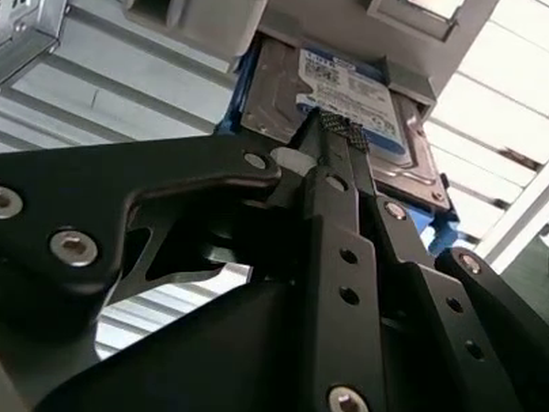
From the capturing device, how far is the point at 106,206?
8.2 cm

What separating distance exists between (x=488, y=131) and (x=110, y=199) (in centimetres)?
35.6

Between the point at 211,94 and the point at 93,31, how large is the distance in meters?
0.090

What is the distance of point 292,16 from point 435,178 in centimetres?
15.1

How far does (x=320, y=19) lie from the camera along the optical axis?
0.339m

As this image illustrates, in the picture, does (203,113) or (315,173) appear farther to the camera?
(203,113)

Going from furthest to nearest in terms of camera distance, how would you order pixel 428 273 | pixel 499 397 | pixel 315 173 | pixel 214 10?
pixel 214 10, pixel 315 173, pixel 428 273, pixel 499 397

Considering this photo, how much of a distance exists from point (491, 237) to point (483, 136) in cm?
9.5

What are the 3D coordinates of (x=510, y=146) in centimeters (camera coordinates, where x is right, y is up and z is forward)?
(17.5, 4.4, 39.1)

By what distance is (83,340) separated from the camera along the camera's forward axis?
0.074 metres

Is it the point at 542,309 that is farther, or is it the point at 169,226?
the point at 542,309

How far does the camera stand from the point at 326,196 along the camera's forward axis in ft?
0.375

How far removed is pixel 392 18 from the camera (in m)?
0.324

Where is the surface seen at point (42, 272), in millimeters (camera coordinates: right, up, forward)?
(-28, -8, 67)

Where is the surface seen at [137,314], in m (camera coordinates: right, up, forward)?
(-0.129, -0.103, 0.523)

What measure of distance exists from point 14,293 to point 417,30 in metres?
0.311

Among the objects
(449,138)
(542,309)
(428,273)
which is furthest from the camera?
(542,309)

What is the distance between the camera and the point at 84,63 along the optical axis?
0.378m

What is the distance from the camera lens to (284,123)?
23.6 cm

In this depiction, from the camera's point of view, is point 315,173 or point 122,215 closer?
point 122,215

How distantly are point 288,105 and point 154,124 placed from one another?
180mm

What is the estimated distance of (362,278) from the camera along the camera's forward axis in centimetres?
9.0

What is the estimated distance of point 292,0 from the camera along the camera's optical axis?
0.334 meters
